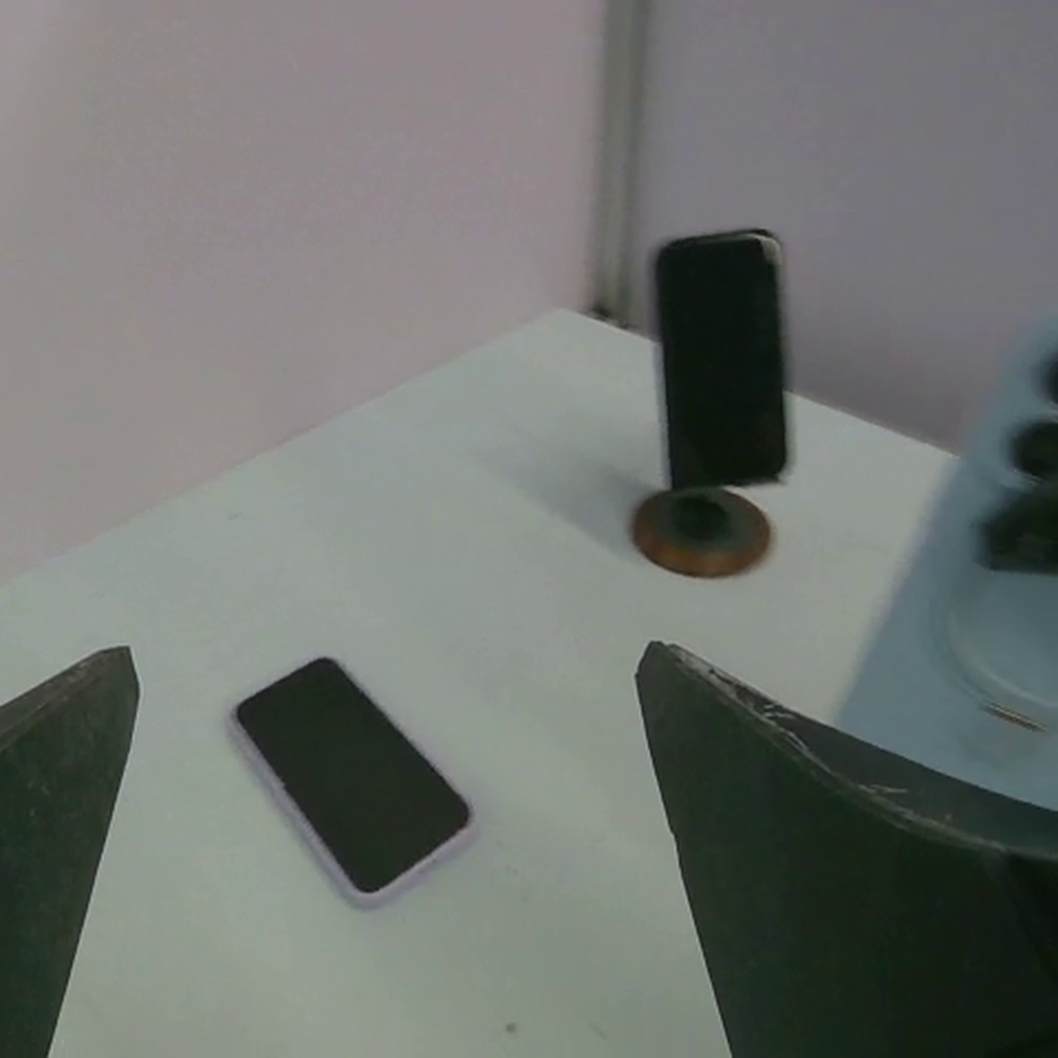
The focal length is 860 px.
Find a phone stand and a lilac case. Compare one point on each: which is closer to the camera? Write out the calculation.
Phone stand: pixel (693, 530), depth: about 57.2 cm
Lilac case: pixel (252, 754), depth: about 47.3 cm
Depths: 47.3 < 57.2
Closer: lilac case
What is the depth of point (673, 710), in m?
0.131
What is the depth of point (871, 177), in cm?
65.3
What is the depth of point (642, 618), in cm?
53.2
